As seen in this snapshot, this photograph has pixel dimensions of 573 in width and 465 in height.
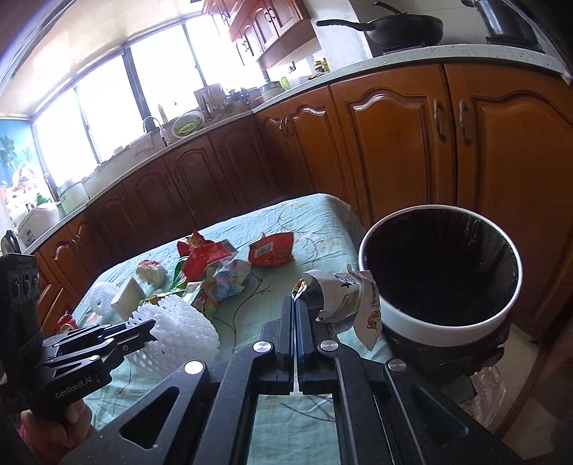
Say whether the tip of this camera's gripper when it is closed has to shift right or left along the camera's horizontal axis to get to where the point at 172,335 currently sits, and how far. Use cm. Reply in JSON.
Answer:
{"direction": "left", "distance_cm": 9.4}

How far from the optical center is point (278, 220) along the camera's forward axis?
1.395 feet

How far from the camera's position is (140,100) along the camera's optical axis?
1.357 metres

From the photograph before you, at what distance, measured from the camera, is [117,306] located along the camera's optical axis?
281 millimetres

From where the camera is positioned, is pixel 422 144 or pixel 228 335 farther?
pixel 422 144

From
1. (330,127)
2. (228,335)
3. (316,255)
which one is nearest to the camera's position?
(228,335)

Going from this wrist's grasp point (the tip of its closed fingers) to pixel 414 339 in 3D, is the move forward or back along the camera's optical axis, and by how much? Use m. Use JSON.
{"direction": "forward", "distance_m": 0.026}

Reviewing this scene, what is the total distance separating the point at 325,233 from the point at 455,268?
21.0cm

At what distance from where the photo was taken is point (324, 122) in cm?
78.3

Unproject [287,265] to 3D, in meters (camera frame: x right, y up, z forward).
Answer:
(-0.005, -0.028, 0.304)

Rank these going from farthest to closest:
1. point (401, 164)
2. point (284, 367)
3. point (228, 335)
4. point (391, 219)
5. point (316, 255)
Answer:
point (401, 164)
point (316, 255)
point (391, 219)
point (228, 335)
point (284, 367)

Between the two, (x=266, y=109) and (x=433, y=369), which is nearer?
(x=433, y=369)

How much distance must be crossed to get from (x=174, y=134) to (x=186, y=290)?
1756mm

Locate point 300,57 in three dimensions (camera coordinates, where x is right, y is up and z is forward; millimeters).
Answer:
(74, 1505, 1277)

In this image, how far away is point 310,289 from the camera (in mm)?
125

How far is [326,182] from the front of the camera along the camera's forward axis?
1048mm

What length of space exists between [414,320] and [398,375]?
4.16 inches

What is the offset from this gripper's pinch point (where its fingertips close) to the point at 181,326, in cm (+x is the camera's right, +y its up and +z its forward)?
(-8.9, -2.9, 2.5)

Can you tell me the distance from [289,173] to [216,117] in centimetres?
86.3

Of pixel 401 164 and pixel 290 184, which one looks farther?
pixel 290 184

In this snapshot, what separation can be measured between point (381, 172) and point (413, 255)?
1.604 feet

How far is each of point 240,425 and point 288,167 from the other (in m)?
1.380

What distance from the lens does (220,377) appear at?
0.067 metres

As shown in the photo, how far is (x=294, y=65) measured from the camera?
1396 mm

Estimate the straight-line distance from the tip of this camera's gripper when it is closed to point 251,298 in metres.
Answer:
0.157

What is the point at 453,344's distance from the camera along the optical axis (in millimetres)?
133

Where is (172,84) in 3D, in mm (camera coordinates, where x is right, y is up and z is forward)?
(-1115, 1515, 1435)
